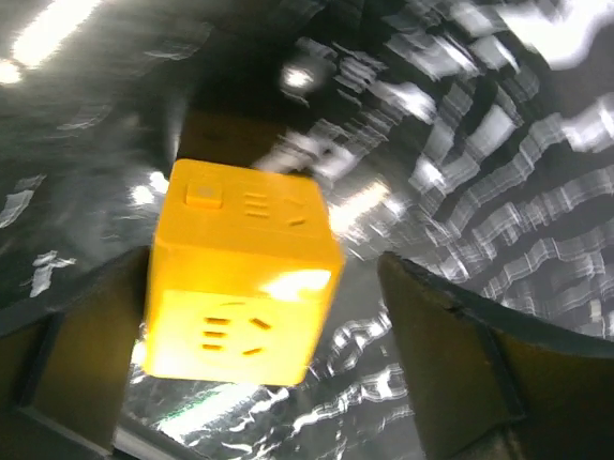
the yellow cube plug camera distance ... 118 mm
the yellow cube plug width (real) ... 54 mm
